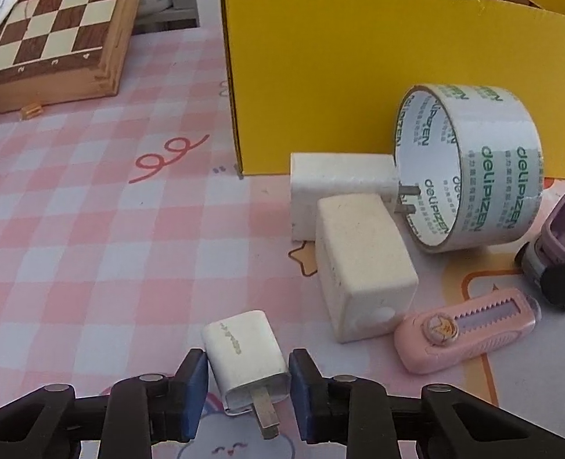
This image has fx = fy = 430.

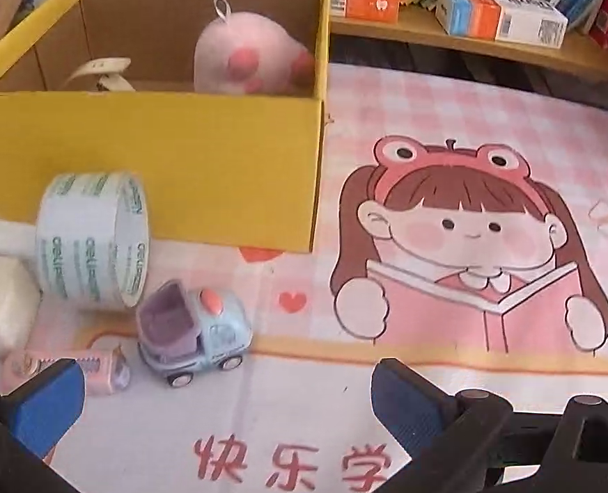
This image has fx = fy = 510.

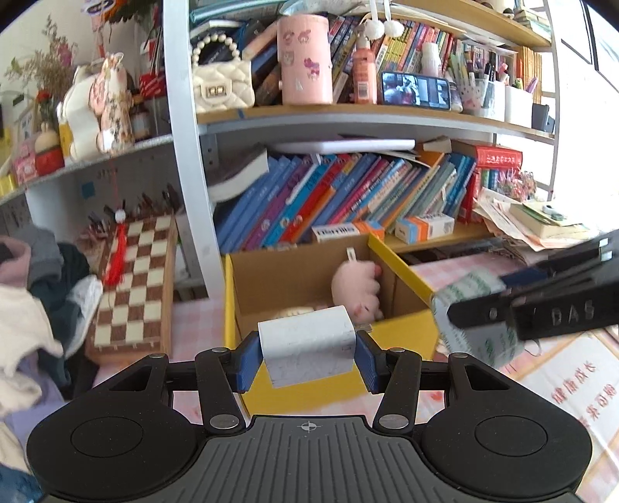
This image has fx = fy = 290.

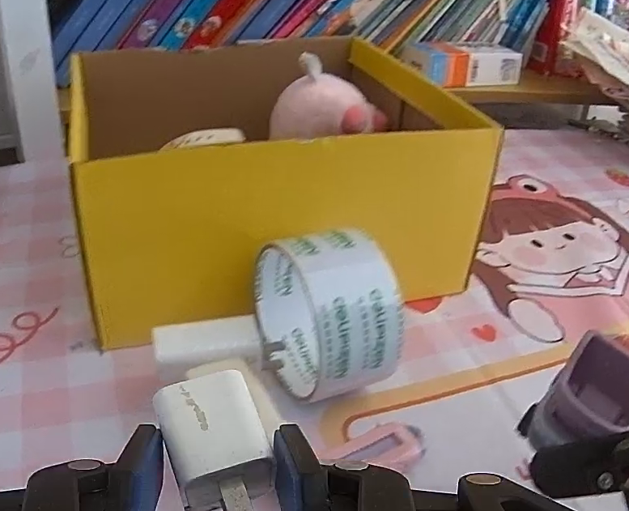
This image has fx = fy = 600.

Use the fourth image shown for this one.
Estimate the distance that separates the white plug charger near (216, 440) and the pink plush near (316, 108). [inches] around 11.9in
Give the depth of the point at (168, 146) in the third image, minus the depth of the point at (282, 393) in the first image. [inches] 19.4in
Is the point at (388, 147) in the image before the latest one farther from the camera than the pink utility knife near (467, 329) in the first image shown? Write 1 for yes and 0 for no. 1
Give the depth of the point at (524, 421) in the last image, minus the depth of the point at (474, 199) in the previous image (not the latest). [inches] -16.9in
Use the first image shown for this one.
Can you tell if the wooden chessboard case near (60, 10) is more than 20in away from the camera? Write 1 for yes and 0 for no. 0
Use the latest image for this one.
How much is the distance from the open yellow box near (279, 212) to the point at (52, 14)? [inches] around 16.4in
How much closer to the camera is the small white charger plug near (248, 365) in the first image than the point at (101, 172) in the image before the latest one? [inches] 18.9in
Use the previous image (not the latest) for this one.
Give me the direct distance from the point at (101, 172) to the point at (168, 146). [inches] around 8.6in
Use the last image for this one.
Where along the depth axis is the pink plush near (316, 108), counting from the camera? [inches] around 15.8in
